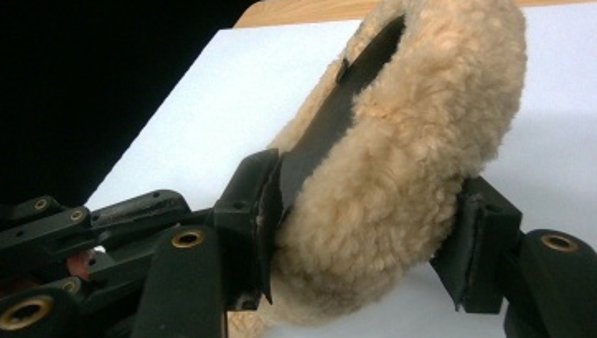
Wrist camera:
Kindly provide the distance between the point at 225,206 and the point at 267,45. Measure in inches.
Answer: 17.3 in
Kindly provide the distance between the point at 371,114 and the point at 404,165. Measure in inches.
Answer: 0.6 in
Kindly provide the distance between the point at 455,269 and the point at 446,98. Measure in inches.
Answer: 1.6 in
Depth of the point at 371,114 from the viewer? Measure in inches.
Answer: 3.2 in
